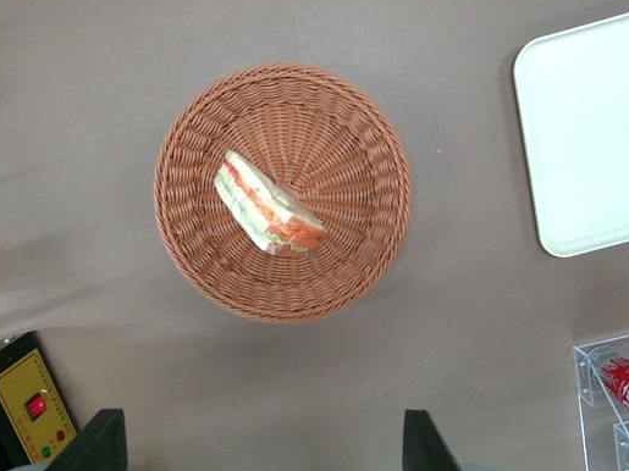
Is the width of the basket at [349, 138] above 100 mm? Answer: Yes
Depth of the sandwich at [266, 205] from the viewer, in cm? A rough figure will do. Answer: It's about 48 cm away.
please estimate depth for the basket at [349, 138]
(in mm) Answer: That's 560 mm.
